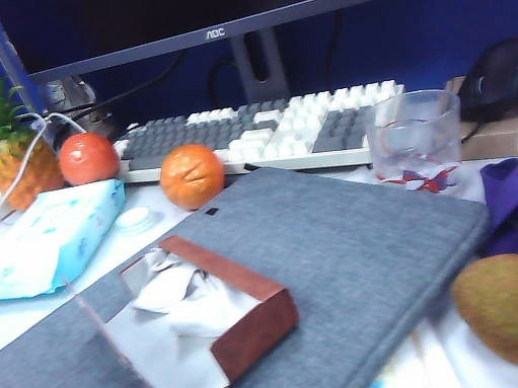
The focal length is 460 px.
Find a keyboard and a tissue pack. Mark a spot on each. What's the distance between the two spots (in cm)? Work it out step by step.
Keyboard: pixel (312, 131), depth ≈ 55.6 cm
Tissue pack: pixel (49, 245), depth ≈ 49.9 cm
Difference across the image ≈ 32.4 cm
Depth difference = 55.6 - 49.9 = 5.7 cm
Total distance = √(difference across the image² + depth difference²) = √(32.4² + 5.7²) = 32.9 cm
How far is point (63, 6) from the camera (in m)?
0.57
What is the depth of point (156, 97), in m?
0.78
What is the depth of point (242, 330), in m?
0.28
